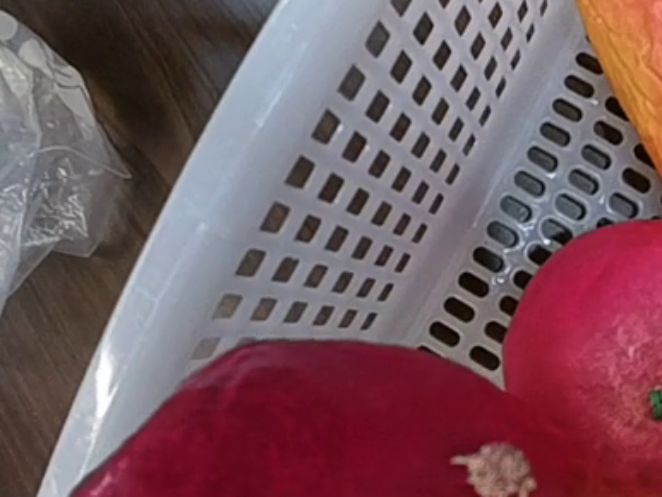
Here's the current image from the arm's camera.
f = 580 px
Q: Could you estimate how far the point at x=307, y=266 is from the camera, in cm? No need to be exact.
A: Its depth is about 13 centimeters.
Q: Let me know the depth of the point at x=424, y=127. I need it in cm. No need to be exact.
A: 14 centimeters, roughly.
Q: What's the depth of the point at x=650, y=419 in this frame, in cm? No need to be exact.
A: I'd estimate 11 centimeters.
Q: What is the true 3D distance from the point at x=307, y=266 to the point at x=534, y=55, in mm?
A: approx 105 millimeters
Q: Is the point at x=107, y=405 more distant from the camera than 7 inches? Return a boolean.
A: False
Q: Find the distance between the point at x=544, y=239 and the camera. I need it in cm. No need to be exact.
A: Looks like 18 centimeters.
